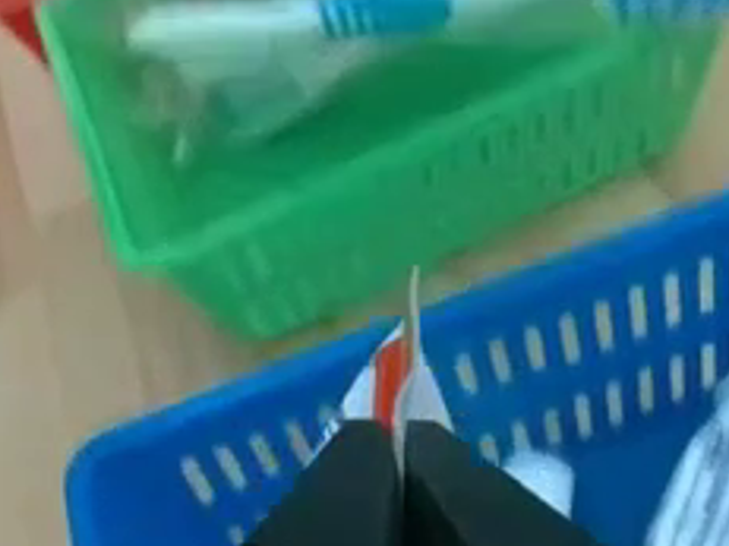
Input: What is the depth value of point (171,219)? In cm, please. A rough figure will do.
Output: Somewhere near 27cm.
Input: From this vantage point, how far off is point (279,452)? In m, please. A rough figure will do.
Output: 0.20m, roughly.
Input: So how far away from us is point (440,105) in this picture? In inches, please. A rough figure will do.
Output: Around 12in.
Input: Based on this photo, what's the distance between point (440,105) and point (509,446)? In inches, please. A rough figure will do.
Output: Just about 5in.
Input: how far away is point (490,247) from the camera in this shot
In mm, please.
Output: I'd estimate 264mm.
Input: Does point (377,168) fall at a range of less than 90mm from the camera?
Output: No
